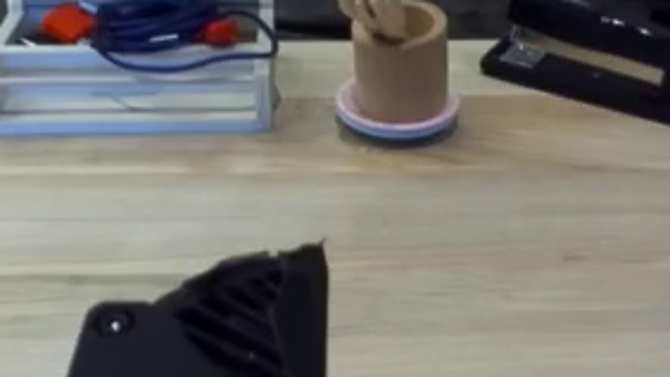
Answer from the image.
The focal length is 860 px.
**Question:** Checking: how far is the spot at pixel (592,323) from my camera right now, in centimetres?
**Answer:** Roughly 41.4 centimetres

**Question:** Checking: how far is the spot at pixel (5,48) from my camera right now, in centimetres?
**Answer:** Roughly 55.3 centimetres

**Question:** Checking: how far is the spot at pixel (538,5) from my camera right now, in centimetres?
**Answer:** Roughly 60.9 centimetres

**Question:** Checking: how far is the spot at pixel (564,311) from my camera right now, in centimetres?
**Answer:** Roughly 42.2 centimetres

